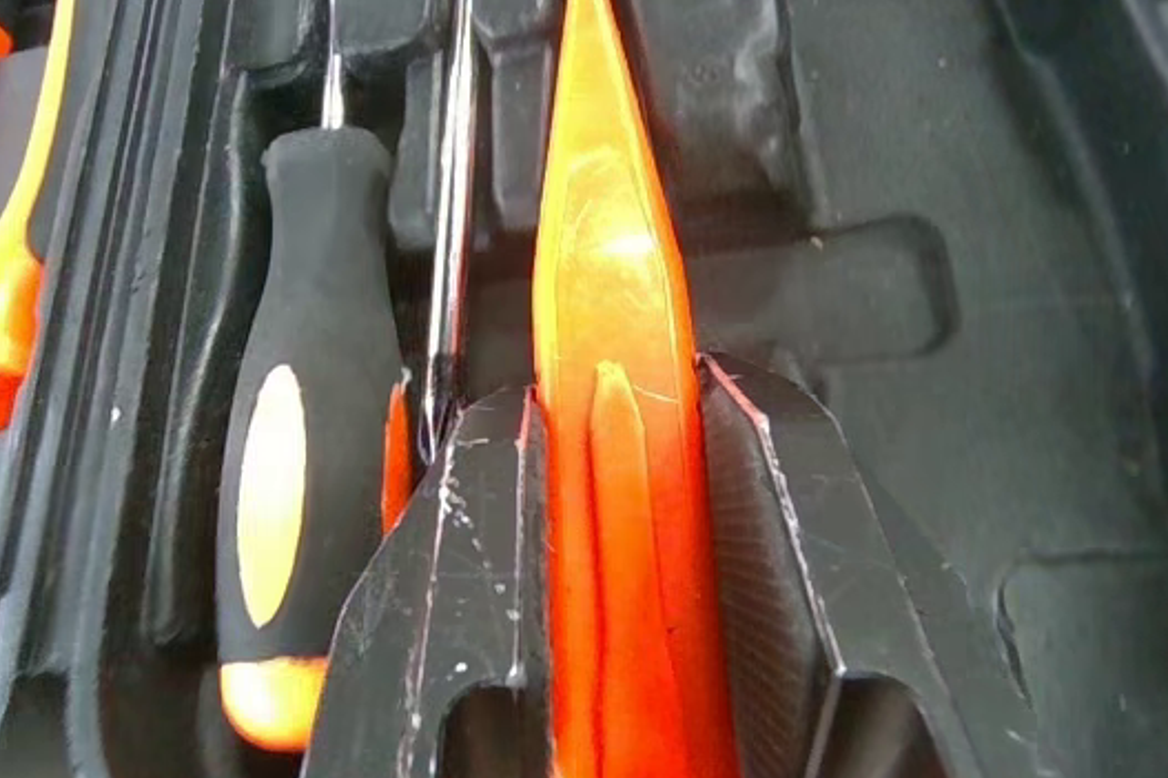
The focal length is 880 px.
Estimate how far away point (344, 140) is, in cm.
12.3
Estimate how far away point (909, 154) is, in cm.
11.7
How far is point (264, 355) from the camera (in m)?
0.111
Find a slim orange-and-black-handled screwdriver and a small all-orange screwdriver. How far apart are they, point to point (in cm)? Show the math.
Slim orange-and-black-handled screwdriver: pixel (284, 490), depth ≈ 10.3 cm
Small all-orange screwdriver: pixel (617, 490), depth ≈ 8.3 cm
Gap across the image ≈ 3.8 cm
Depth gap = 10.3 - 8.3 = 2.0 cm
Straight-line distance = √(gap across the image² + depth gap²) = √(3.8² + 2.0²) = 4.3 cm
